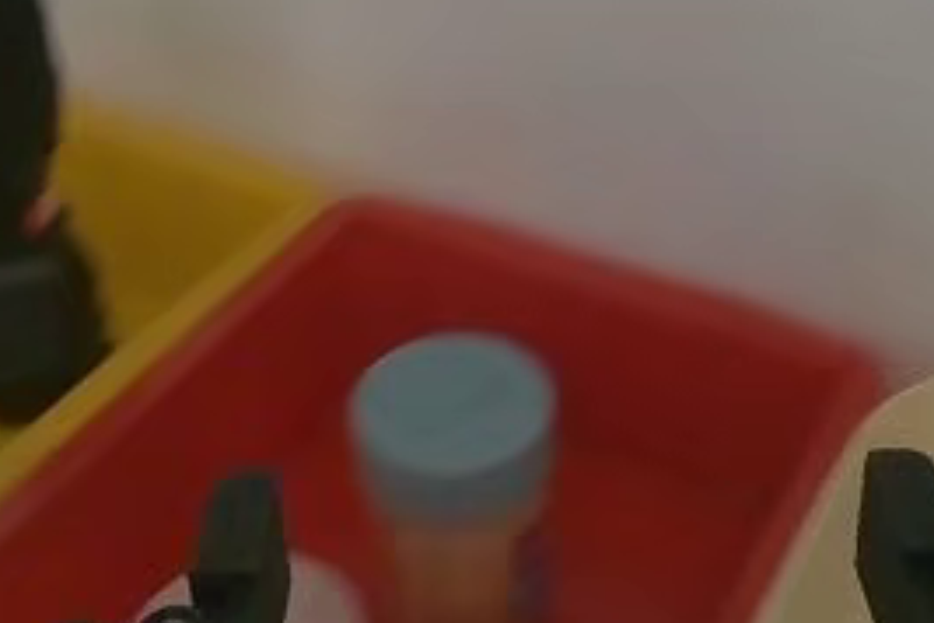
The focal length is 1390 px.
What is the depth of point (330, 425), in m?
0.451
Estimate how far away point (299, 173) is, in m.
0.461
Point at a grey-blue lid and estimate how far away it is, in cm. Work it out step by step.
Location: (449, 411)
Edges: (351, 427), (554, 427)
Apparent size = 554 - 351 = 203 px
True size ~ 5.0 cm
Distance = focal length * true size / apparent size = 1390 * 5.0 / 203 = 34.2 cm
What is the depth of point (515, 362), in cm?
35.8
